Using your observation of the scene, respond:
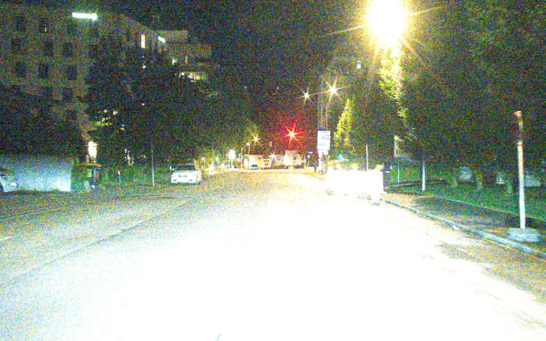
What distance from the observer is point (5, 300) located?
8.18 metres

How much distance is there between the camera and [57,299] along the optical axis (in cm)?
812

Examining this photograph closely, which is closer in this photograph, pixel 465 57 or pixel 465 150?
pixel 465 57

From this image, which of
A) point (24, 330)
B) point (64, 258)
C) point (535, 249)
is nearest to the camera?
point (24, 330)

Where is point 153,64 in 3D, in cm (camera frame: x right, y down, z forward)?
(-905, -764, 5707)

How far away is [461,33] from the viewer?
2318 cm

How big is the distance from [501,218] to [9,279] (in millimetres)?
13422

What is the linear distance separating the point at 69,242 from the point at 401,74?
22.1 metres

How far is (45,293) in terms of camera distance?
28.3 ft

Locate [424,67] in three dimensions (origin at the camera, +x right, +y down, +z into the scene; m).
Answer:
(5.69, -3.69, 28.19)

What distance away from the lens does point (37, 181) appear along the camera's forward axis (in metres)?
36.5

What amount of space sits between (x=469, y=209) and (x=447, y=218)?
9.53 ft

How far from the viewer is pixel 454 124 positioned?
94.4ft

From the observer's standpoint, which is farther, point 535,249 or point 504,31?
point 504,31

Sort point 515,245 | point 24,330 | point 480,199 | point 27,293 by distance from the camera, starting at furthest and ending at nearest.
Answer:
point 480,199 → point 515,245 → point 27,293 → point 24,330

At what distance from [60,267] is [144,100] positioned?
46.9 metres

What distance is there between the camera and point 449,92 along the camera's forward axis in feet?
78.8

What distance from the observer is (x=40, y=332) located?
667 centimetres

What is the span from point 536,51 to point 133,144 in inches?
1511

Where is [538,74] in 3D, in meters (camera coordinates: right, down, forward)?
(6.11, -2.10, 17.22)

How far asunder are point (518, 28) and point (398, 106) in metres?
18.6

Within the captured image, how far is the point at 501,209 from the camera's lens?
22990mm

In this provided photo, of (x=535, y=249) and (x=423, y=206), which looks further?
(x=423, y=206)
